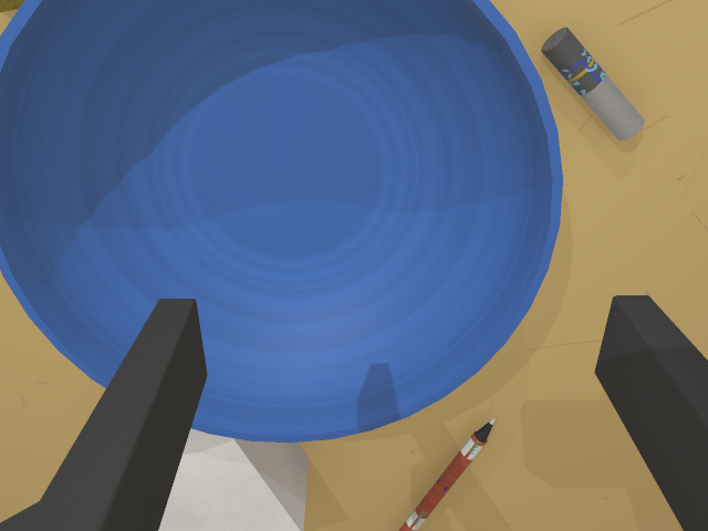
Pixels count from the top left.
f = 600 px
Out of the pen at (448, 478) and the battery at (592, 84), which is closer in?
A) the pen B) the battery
B
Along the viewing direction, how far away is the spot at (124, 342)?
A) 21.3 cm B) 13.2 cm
A
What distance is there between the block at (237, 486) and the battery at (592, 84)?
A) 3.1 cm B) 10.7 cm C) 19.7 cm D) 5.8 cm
C
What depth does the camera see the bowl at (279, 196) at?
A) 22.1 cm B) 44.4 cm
A
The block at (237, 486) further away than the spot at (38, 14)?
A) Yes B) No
A
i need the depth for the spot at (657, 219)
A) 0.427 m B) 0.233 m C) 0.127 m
B
